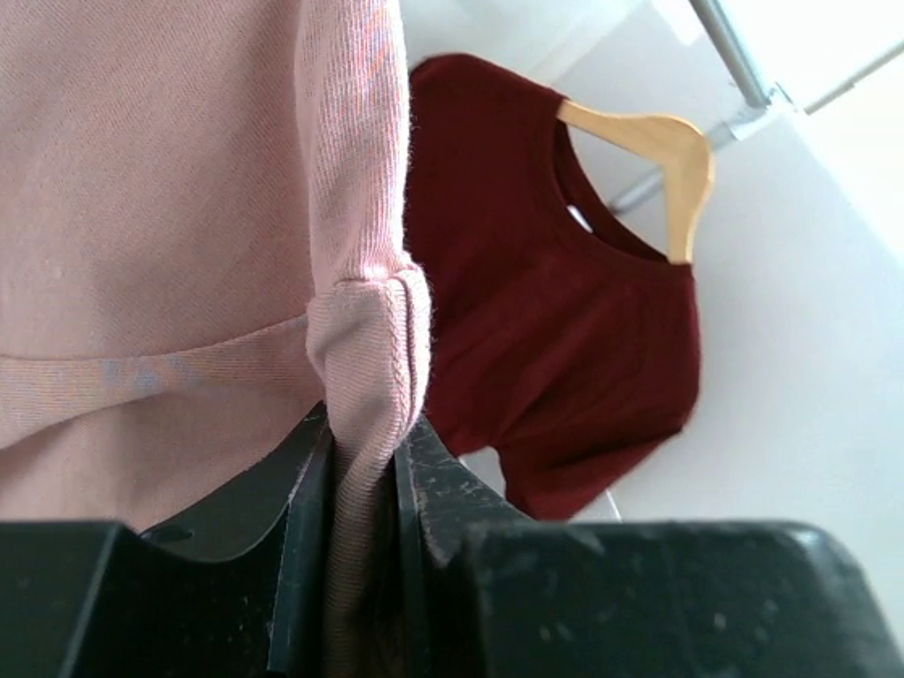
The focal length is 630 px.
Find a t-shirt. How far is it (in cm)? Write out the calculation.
Location: (568, 326)
Edge pixels: (529, 81), (579, 509)
Size in the image = √((579 − 529)² + (509 − 81)²) = 431 px
Actual size ≈ 44.7 cm
Distance from the camera = focal length × actual size / size in the image = 630 × 44.7 / 431 = 65.3 cm
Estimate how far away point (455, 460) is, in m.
0.104
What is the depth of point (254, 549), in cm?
6.3
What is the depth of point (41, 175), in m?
0.163
